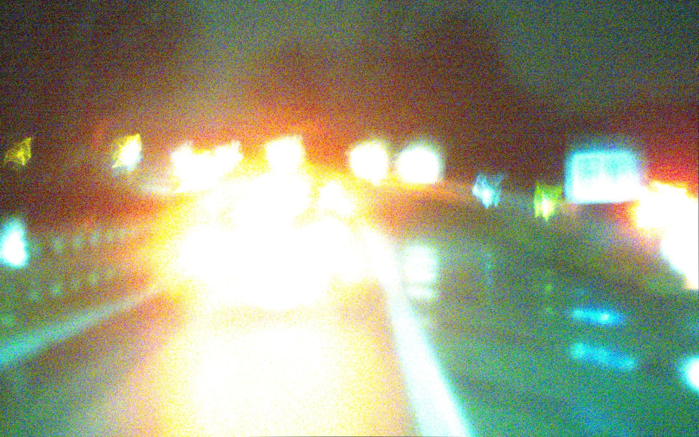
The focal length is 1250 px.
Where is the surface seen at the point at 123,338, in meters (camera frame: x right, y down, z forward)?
(-2.49, 1.38, 13.89)

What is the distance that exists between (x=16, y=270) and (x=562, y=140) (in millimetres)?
19743

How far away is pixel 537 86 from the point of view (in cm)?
3277

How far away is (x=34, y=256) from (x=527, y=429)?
9397 millimetres

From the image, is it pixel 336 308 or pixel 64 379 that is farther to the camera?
pixel 336 308

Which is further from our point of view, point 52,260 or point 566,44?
point 566,44

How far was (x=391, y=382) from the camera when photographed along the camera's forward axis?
1030cm

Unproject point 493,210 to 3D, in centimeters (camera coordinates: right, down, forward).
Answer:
(509, -13, 4325)

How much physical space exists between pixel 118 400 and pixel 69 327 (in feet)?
18.9

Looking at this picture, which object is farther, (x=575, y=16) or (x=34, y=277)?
(x=575, y=16)

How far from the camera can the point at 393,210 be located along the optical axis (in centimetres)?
6265

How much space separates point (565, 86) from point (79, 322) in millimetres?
19997

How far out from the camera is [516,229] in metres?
33.1

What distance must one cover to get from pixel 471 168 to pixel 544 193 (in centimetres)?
2985

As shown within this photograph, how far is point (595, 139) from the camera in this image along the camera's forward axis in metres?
32.5

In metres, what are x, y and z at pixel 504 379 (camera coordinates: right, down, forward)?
(1.31, 1.36, 10.37)

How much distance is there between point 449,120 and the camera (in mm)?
62410

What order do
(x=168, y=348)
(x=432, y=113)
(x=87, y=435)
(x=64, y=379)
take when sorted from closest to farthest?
(x=87, y=435) < (x=64, y=379) < (x=168, y=348) < (x=432, y=113)

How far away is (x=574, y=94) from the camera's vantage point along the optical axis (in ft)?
107

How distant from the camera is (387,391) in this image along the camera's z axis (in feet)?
32.4

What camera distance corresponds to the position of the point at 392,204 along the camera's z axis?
62669 millimetres

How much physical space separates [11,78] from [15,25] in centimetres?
192

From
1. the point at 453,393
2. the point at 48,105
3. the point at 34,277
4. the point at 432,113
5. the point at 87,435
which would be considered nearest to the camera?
the point at 87,435
